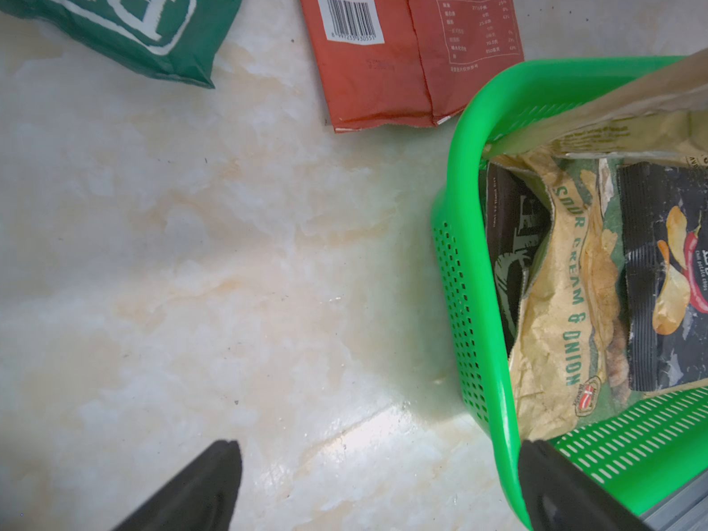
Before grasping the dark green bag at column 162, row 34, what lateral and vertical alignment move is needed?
left by 118 millimeters, then up by 126 millimeters
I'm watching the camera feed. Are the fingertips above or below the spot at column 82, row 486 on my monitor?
above
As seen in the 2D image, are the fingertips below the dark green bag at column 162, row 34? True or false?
true
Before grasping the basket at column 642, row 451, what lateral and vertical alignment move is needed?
right by 200 millimeters, then down by 118 millimeters
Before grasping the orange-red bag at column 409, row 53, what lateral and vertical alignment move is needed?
right by 32 millimeters, then up by 128 millimeters
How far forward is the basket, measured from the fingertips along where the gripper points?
~79 millimeters
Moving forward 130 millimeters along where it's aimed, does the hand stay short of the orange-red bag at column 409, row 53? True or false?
true
